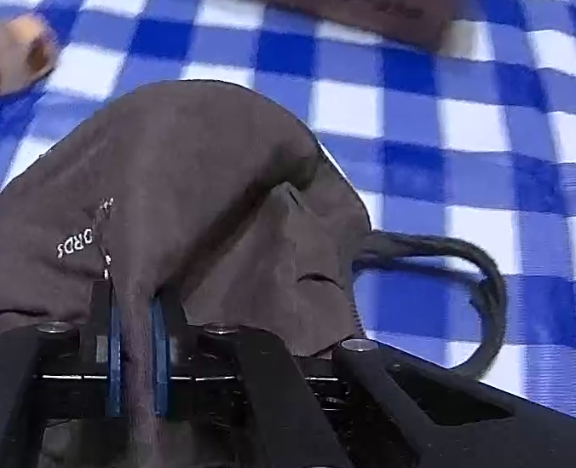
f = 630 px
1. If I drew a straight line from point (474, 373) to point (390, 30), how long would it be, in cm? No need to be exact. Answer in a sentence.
Point (474, 373) and point (390, 30) are 16 centimetres apart.
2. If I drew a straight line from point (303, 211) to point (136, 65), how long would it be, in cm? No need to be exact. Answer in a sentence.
Point (303, 211) and point (136, 65) are 13 centimetres apart.
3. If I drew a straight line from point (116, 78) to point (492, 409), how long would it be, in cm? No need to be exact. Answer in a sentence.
Point (116, 78) and point (492, 409) are 22 centimetres apart.
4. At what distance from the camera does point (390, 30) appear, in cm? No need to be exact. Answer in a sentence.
Point (390, 30) has a depth from the camera of 28 centimetres.
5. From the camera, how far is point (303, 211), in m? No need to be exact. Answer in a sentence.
Looking through the camera, point (303, 211) is about 0.17 metres away.
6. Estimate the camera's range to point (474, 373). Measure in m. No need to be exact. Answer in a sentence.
Point (474, 373) appears at a camera distance of 0.20 metres.
